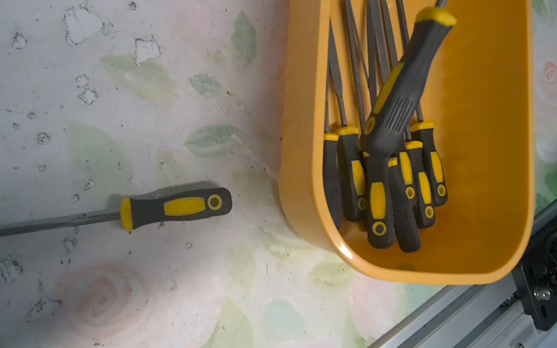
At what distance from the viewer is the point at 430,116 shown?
27.1 centimetres

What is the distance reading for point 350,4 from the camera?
0.242m

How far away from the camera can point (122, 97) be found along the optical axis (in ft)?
0.594

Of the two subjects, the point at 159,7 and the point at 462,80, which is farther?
the point at 462,80

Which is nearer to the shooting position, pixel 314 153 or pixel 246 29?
pixel 314 153

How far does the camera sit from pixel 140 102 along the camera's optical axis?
185 mm

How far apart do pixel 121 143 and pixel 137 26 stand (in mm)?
64

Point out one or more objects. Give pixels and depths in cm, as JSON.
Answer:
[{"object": "held file", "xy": [407, 87], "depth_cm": 19.2}, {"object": "heaped files", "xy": [381, 180], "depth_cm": 21.9}, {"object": "loose file", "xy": [149, 211], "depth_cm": 17.4}]

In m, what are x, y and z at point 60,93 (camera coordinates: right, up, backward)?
(-0.115, 0.040, -0.168)

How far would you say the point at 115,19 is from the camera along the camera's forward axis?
7.16 inches

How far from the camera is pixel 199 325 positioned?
19.2cm

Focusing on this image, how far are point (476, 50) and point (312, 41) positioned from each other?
0.155m

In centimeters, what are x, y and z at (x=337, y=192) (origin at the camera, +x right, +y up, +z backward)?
(3.7, -1.1, -21.6)

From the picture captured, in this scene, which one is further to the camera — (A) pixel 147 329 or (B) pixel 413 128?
(B) pixel 413 128

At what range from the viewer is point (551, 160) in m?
0.346

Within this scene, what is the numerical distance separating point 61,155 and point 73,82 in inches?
1.49

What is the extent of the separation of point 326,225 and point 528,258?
0.251 m

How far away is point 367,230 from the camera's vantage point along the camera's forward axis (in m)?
0.223
